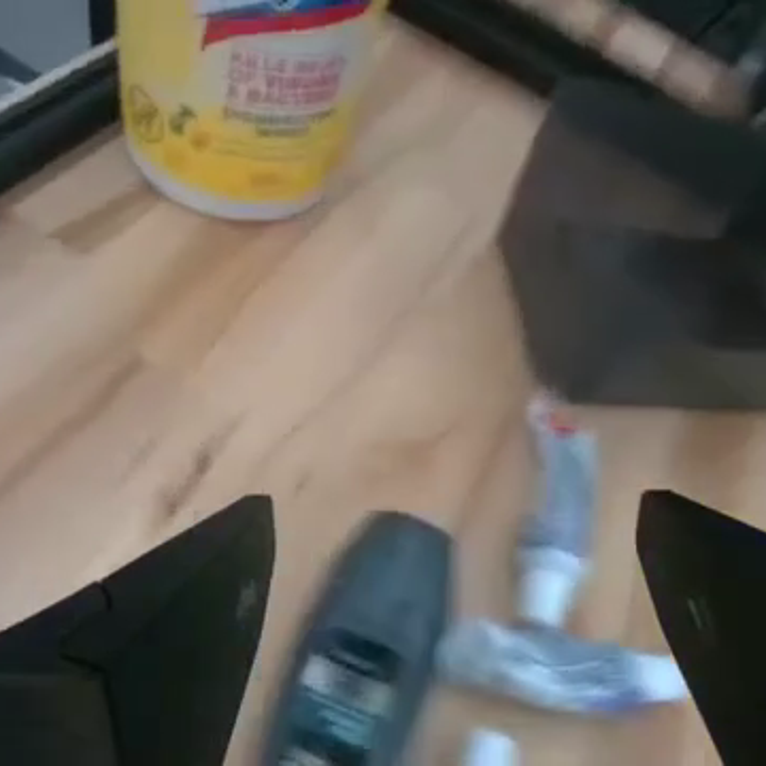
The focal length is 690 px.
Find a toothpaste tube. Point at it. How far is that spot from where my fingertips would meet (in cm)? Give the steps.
Where the fingertips would meet: pixel (466, 510), depth ≈ 11.0 cm
Toothpaste tube: pixel (556, 533), depth ≈ 27.9 cm
Forward = object depth − fingertip depth = 27.9 − 11.0 = 16.9 cm
Right of the fingertips ≈ 5.2 cm
Down from the fingertips ≈ 3.9 cm
Total distance = √(forward² + right² + down²) = √(16.9² + 5.2² + 3.9²) = 18.1 cm
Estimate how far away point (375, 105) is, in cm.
41.5
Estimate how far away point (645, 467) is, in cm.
32.6
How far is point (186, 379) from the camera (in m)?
0.280
